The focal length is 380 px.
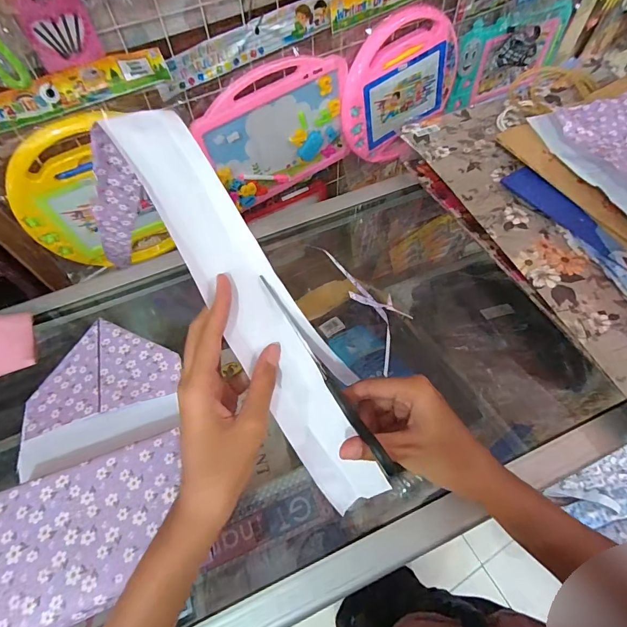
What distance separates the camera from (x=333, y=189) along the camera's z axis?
2.976ft

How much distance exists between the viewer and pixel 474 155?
18.66 inches

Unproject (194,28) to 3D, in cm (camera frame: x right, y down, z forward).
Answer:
(-16.7, -40.2, 52.0)

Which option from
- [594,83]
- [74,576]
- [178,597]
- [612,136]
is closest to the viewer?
[178,597]

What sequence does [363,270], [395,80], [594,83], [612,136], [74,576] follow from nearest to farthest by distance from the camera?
1. [74,576]
2. [612,136]
3. [594,83]
4. [395,80]
5. [363,270]

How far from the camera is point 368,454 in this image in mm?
256

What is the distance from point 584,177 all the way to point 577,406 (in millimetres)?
284

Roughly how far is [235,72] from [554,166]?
0.478m

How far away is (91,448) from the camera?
35.8cm

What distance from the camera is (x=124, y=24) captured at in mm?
472

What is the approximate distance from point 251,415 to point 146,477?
4.75 inches

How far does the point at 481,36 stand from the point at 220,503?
92.4cm

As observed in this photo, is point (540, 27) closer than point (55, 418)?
No

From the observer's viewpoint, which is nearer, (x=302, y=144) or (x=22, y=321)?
(x=22, y=321)

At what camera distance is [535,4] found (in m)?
0.717

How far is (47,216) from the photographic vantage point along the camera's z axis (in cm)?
59.2

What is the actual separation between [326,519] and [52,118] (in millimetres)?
624

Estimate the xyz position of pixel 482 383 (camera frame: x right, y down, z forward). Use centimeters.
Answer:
(22.3, 9.1, 50.6)

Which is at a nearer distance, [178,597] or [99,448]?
[178,597]

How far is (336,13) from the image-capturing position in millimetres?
566

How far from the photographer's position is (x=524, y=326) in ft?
1.598

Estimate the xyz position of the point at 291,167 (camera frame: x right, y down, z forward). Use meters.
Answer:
(-0.043, -0.293, 0.748)

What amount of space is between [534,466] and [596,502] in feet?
3.553
